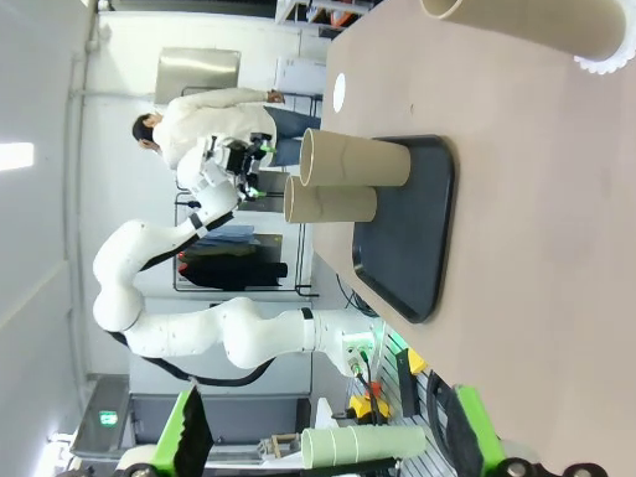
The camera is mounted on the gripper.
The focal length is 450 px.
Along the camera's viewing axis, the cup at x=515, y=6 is 0.25 m out.
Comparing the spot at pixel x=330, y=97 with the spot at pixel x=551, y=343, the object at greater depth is the spot at pixel x=330, y=97.
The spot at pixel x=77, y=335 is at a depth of 4.10 m.
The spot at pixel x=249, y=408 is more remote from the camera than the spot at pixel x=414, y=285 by 4.17 m.
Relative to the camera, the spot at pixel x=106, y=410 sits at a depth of 4.35 m.
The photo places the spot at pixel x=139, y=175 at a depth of 4.09 m.
